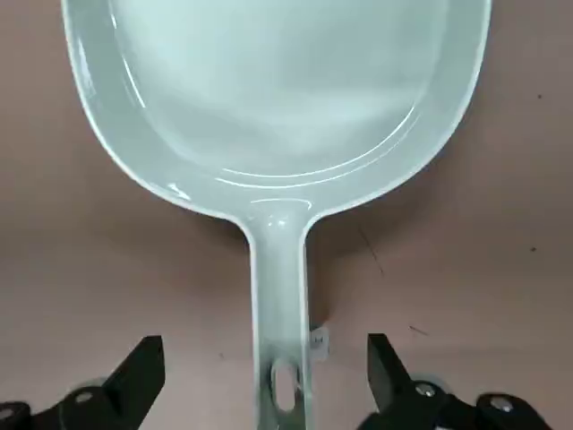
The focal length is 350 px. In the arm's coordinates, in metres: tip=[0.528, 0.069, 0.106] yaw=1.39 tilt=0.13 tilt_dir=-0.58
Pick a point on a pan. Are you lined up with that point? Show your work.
Pan: at (267, 116)
Spot straight below the gripper: (274, 305)
Offset right in the picture ≈ -0.010 m
Offset up in the picture ≈ 0.100 m
Picture right, in the arm's axes = (cos(yaw), sin(yaw)) = (cos(1.39), sin(1.39)) = (0.180, 0.984)
Picture up, in the arm's axes = (-sin(yaw), cos(yaw)) = (-0.984, 0.180)
Move = offset right × picture right + offset up × picture up = -0.010 × (0.180, 0.984) + 0.100 × (-0.984, 0.180) = (-0.100, 0.008) m
New position = tip + move = (0.528, 0.069) + (-0.100, 0.008) = (0.428, 0.077) m
Distance to move = √((-0.100)² + 0.008²) = 0.100 m
Lined up (within 0.02 m)? 0.100 ≥ 0.02, so no
